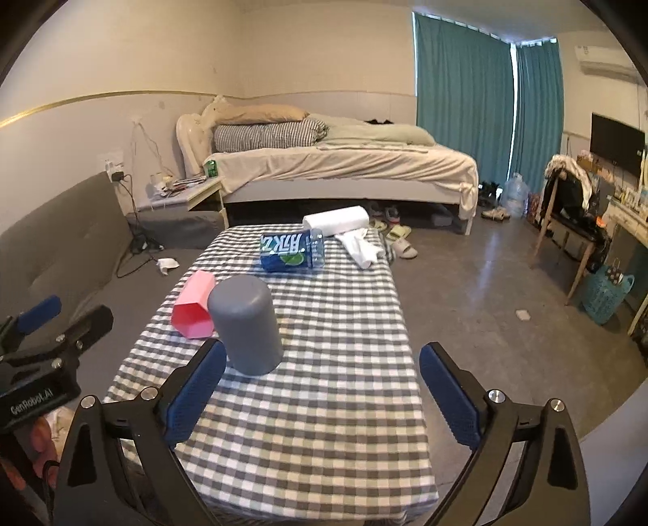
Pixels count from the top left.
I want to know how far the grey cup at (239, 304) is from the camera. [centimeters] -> About 22.8 centimeters.
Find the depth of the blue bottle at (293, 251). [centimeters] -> About 41.2 centimeters.
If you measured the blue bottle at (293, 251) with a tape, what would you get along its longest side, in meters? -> About 0.108 meters.
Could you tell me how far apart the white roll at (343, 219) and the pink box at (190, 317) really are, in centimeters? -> About 37.2 centimeters.
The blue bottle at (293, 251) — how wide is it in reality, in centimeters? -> About 6.5 centimeters.
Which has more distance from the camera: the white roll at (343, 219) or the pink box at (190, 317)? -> The white roll.
